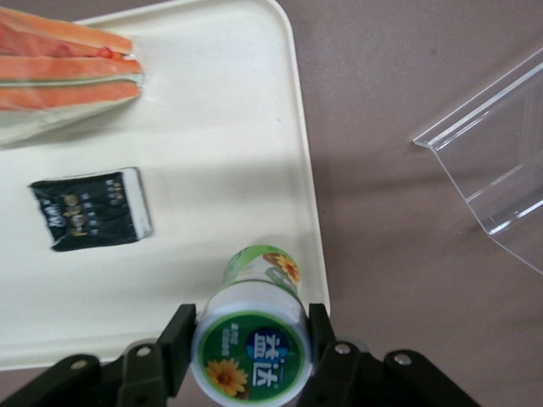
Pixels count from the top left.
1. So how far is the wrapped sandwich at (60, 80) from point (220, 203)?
Approximately 12.7 cm
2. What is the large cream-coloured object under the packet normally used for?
It is normally used for holding or carrying items such as food.
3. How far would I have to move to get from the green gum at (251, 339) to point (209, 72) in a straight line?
Approximately 18.2 cm
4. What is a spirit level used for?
It is used to check whether a surface is level or upright.
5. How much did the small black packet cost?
Can't tell from the photo.
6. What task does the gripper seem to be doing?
It seems to be picking up or placing a small bottle at the edge of a tray.
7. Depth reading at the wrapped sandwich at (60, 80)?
Approximately 18.5 cm
